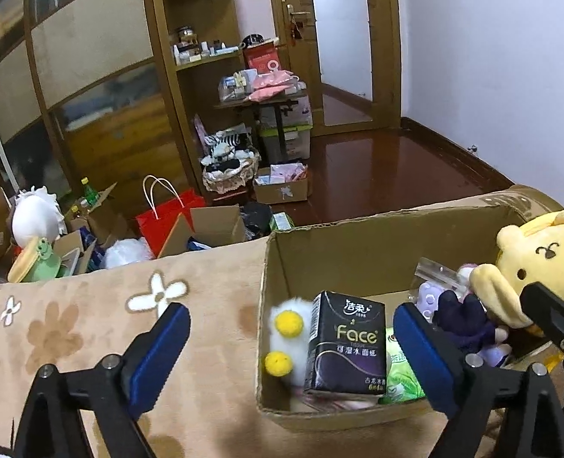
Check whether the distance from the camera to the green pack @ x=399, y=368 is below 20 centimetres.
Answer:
Yes.
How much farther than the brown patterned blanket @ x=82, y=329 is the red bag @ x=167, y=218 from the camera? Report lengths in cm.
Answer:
46.9
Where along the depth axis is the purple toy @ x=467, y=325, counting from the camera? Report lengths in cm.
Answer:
13.5
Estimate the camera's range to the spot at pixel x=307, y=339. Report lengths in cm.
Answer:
14.2
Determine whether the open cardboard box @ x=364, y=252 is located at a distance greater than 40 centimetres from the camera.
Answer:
No.
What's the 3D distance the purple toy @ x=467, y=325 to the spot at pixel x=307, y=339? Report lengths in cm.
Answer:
10.8
